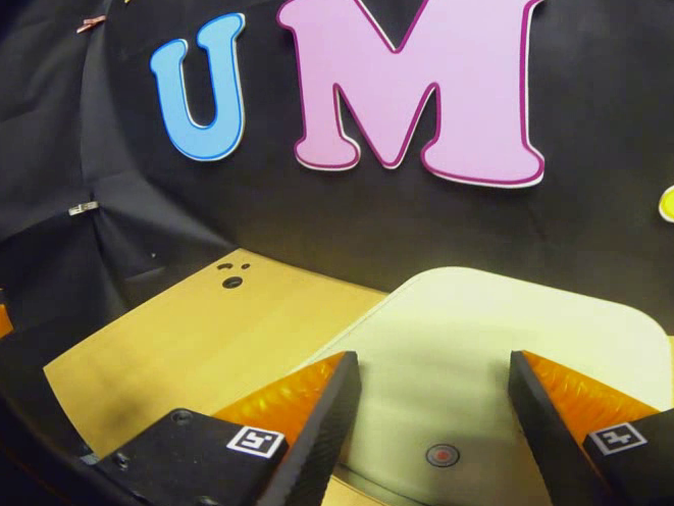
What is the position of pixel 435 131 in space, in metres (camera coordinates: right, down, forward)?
(0.112, -0.164, 0.350)

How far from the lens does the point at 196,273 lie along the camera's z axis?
2.877ft

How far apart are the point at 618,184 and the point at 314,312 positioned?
588 mm

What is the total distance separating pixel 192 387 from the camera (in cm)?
49.6

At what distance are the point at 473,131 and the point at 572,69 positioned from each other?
141 millimetres

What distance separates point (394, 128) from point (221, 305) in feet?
1.911

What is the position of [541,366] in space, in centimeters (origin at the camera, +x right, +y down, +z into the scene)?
(8.5, 6.1, 11.6)

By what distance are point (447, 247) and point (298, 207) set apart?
289 mm

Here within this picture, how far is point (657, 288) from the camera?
29.4 centimetres

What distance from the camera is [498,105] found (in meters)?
0.285

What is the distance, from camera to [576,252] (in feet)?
1.136

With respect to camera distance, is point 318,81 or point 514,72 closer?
point 514,72

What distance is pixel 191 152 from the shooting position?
0.646 m

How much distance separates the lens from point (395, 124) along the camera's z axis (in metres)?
0.377

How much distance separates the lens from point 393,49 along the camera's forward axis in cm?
31.0

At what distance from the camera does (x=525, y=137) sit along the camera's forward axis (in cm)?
29.0

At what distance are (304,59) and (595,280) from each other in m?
0.551

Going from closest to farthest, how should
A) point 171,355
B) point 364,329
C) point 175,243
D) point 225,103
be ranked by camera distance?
1. point 364,329
2. point 225,103
3. point 171,355
4. point 175,243

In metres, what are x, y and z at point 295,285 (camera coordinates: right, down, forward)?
(-0.102, 0.086, 0.773)

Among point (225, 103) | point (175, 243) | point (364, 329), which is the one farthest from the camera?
point (175, 243)

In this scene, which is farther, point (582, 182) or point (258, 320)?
point (258, 320)

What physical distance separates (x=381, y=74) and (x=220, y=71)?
0.314 metres

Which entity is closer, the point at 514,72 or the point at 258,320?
the point at 514,72
